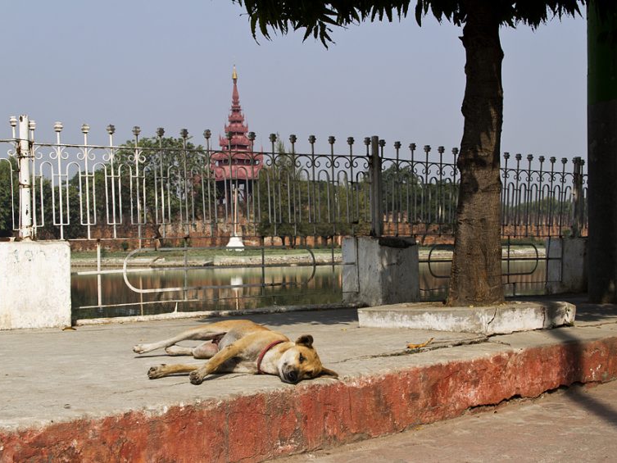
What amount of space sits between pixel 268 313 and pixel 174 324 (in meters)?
1.72

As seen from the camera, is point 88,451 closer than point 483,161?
Yes

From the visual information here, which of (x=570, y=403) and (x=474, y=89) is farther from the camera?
(x=474, y=89)

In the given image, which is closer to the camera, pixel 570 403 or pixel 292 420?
pixel 292 420

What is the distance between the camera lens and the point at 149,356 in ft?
18.7

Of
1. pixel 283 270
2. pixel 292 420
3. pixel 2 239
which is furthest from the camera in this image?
pixel 283 270

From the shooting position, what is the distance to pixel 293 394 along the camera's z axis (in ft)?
14.6

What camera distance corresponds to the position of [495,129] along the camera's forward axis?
732 cm

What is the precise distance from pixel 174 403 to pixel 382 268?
22.4 ft

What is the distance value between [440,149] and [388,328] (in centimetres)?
519

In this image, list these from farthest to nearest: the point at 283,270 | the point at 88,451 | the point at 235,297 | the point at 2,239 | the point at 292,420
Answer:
the point at 283,270 > the point at 235,297 > the point at 2,239 > the point at 292,420 > the point at 88,451

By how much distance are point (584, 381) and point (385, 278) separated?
434cm

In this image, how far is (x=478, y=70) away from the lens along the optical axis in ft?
24.0

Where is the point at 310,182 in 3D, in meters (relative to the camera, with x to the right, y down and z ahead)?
(0.02, -0.72, 10.62)

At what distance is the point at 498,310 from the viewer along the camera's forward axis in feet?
21.9

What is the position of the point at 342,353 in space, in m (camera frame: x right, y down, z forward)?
(0.26, 0.95, 5.67)

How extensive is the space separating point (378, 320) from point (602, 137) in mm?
4989

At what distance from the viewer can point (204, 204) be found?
9.84 m

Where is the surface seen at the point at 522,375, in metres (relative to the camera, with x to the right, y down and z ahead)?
(1.75, 1.18, 5.92)

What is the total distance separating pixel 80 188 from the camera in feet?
29.8

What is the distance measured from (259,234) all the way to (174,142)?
5.87 feet

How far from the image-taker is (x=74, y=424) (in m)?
3.59

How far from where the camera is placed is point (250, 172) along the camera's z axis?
10.6m
